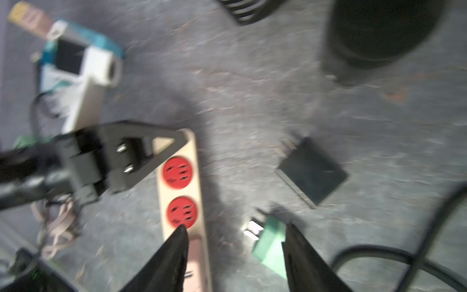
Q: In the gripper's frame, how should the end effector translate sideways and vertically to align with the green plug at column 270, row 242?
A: 3.8 cm to the right / 7.7 cm down
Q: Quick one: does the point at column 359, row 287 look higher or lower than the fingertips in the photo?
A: lower
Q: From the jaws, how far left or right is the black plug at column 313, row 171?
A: 7.6 cm to the right
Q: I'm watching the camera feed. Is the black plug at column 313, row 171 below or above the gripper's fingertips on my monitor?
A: above
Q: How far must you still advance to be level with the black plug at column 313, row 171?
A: 6.9 cm
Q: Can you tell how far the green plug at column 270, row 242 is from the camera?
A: 17.2 cm
